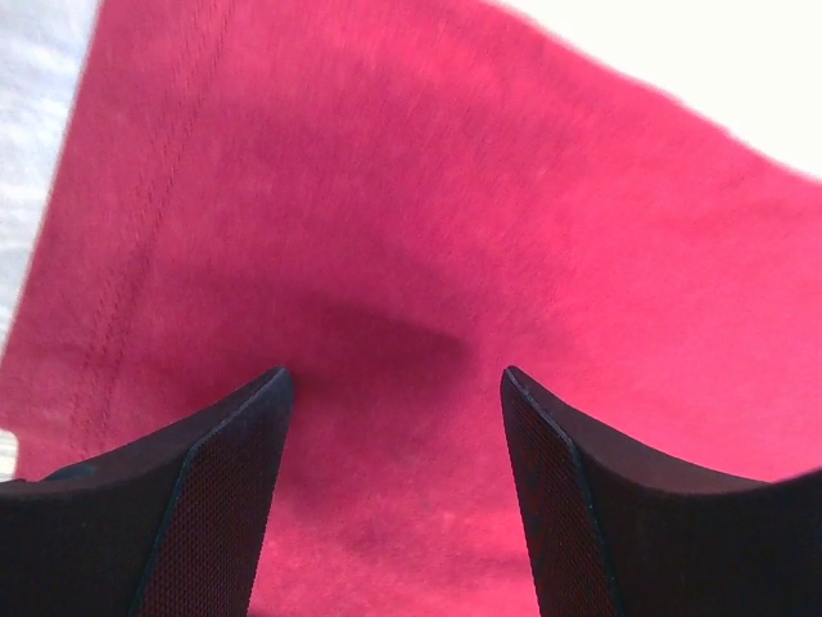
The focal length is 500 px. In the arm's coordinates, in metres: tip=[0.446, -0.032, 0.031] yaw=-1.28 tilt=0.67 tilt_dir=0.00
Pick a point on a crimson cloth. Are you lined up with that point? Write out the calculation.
Crimson cloth: at (394, 199)
Spot straight below the gripper: (387, 367)
Error right in the picture ≈ 0.003 m
Error up in the picture ≈ 0.051 m
Picture right, in the arm's axes = (cos(yaw), sin(yaw)) = (cos(-1.28), sin(-1.28)) = (0.287, -0.958)
Picture up, in the arm's axes = (-sin(yaw), cos(yaw)) = (0.958, 0.287)
Move = error right × picture right + error up × picture up = 0.003 × (0.287, -0.958) + 0.051 × (0.958, 0.287) = (0.050, 0.012) m
Target = tip + move = (0.446, -0.032) + (0.050, 0.012) = (0.496, -0.020) m
Length of the move = √(0.050² + 0.012²) = 0.051 m
Lined up (within 0.02 m)? 0.051 ≥ 0.02, so no
